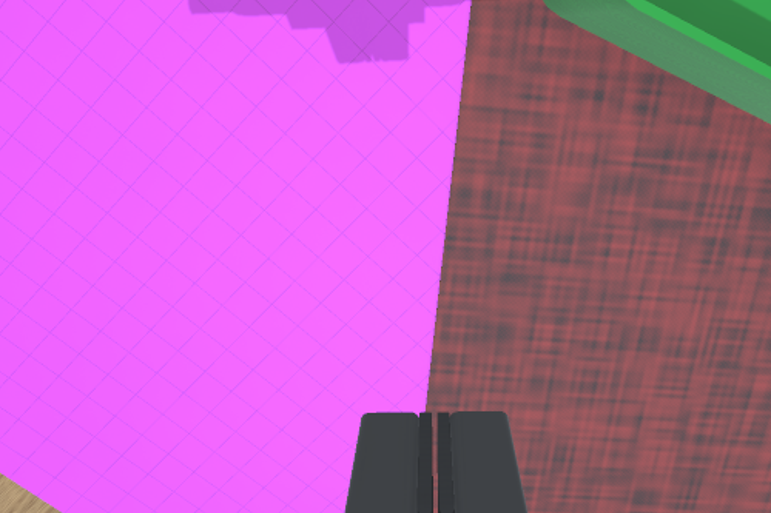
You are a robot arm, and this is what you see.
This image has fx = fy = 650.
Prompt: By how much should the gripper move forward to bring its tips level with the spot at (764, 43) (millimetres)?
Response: Still 187 millimetres.

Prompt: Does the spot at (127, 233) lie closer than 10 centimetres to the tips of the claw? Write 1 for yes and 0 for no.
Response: 0

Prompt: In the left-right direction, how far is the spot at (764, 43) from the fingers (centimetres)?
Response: That's 14.4 centimetres right.

